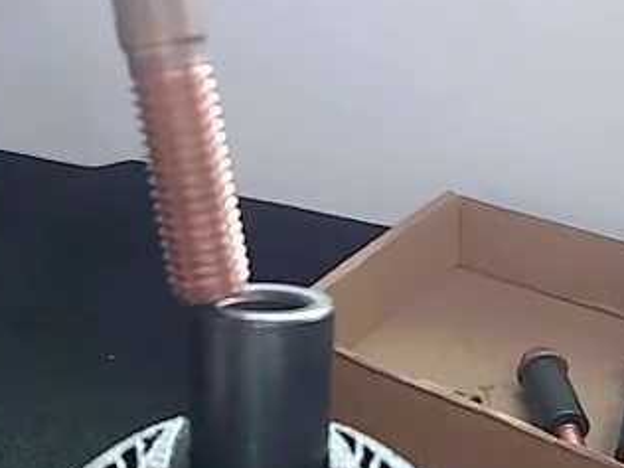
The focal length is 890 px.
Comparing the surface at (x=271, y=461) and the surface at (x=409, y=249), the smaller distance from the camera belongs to the surface at (x=271, y=461).
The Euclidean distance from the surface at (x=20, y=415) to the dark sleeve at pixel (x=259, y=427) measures 27 cm.
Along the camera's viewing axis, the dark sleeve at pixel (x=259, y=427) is 11 cm out.
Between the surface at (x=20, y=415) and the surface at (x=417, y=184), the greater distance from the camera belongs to the surface at (x=417, y=184).
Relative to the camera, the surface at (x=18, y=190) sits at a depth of 54 cm.
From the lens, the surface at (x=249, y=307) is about 11 cm away.
